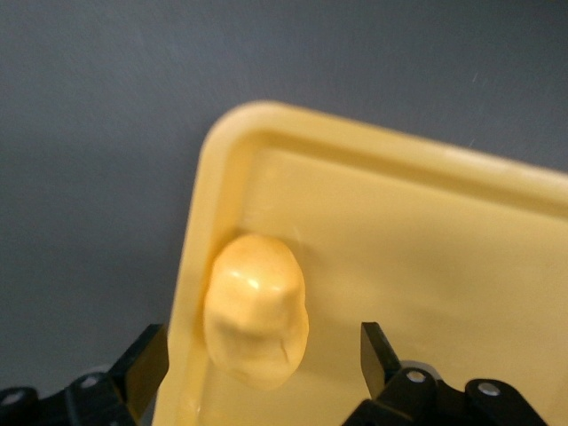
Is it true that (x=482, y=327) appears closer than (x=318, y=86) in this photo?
No

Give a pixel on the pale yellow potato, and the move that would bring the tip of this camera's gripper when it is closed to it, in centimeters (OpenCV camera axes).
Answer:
[256, 324], offset (-0.6, -0.5, 2.0)

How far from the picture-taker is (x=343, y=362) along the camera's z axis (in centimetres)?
23.8

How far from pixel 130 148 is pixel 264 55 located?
0.334ft

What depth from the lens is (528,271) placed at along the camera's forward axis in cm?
21.7

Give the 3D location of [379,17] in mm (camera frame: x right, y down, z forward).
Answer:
(53, -115, 196)

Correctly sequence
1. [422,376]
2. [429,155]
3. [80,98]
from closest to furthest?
[422,376]
[429,155]
[80,98]

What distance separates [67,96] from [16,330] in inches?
6.79

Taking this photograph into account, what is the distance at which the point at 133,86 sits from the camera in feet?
0.688

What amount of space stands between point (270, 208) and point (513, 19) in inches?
6.95

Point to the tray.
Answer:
(426, 266)

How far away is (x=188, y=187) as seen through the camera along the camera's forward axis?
0.727 feet

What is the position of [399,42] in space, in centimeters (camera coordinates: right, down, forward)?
(6.6, -10.1, 19.8)

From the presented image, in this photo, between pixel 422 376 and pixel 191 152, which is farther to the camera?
pixel 191 152

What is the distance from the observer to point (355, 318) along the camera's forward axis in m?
0.230

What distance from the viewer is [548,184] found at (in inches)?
7.32

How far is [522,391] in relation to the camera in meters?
0.235

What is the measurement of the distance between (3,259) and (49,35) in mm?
152

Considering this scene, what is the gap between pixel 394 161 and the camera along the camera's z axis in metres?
0.196
